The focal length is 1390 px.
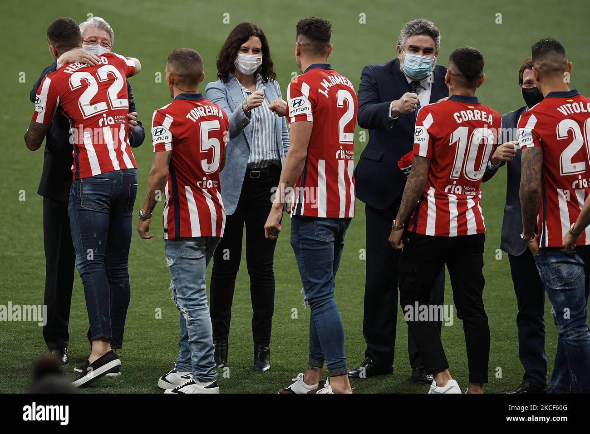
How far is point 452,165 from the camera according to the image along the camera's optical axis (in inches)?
251

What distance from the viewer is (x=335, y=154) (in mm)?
6555

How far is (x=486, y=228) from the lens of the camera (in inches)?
580

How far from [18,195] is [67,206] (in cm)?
772

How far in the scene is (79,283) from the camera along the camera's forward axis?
1116 cm

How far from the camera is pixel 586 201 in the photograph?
18.9 ft

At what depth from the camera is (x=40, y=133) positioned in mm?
7305

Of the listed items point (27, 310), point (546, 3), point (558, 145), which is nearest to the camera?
point (558, 145)

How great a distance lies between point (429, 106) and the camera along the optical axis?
21.0ft

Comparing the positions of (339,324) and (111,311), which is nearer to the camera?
(339,324)

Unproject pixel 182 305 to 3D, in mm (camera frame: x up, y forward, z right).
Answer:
(-424, 6684, -542)

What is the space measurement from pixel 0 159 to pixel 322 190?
11812 millimetres

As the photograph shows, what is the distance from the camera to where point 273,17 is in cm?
2866

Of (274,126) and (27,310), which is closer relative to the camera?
(274,126)

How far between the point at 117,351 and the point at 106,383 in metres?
1.02

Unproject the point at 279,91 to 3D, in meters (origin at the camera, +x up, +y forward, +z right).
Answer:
(0.76, 8.39, -0.09)

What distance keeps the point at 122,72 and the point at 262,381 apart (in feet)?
6.05

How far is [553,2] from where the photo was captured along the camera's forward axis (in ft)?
102

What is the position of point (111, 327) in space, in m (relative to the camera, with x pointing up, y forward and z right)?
(-0.60, 7.47, -0.99)

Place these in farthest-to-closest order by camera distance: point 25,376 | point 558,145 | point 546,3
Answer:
1. point 546,3
2. point 25,376
3. point 558,145

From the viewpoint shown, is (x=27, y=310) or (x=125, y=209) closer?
(x=125, y=209)

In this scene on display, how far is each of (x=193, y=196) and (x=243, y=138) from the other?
1201 mm

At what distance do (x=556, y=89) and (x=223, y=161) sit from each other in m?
1.84
